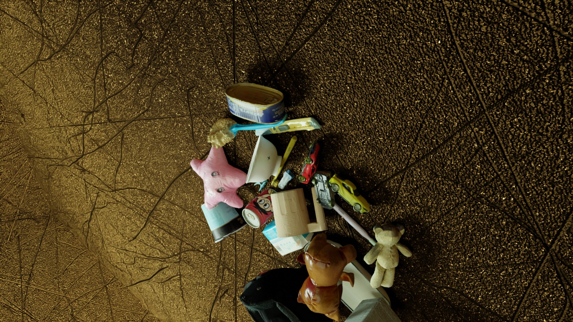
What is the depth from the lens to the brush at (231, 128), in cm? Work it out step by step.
Opposite edges: (209, 142), (285, 114)
Physical size parallel to the image plane ≈ 19.2 cm
Size in the image = √((285 − 209)² + (142 − 114)²) = 81 px
Focal length ≈ 410 px
Distance = focal length × physical size / size in the image = 410 × 19.2 / 81 = 97.2 cm
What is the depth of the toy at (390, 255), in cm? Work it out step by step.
Opposite edges: (387, 223), (387, 287)
Physical size parallel to the image plane ≈ 13.5 cm
Size in the image = 287 − 223 = 64 px
Distance = focal length × physical size / size in the image = 410 × 13.5 / 64 = 86.5 cm
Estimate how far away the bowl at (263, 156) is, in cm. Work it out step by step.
Opposite edges: (262, 135), (247, 183)
Physical size parallel to the image plane ≈ 11.6 cm
Size in the image = √((262 − 247)² + (183 − 135)²) = 50 px
Distance = focal length × physical size / size in the image = 410 × 11.6 / 50 = 95.1 cm
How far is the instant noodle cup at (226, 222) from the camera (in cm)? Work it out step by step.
Opposite edges: (202, 204), (217, 242)
Physical size parallel to the image plane ≈ 12.3 cm
Size in the image = √((217 − 202)² + (242 − 204)²) = 41 px
Distance = focal length × physical size / size in the image = 410 × 12.3 / 41 = 123.0 cm
